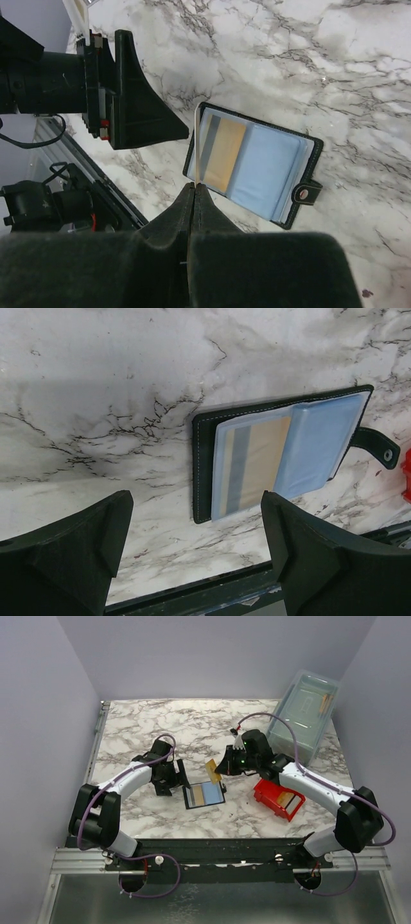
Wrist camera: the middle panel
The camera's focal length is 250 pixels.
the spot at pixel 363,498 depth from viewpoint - 33.8 cm.
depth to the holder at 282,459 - 20.5 cm.
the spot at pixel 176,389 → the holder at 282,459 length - 10.7 cm.
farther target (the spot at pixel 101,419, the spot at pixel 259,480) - The spot at pixel 259,480.
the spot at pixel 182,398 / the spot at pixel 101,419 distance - 4.7 cm.
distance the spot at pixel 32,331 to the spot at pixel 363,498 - 38.2 cm.
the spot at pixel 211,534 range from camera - 24.8 cm.
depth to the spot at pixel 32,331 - 10.4 cm.
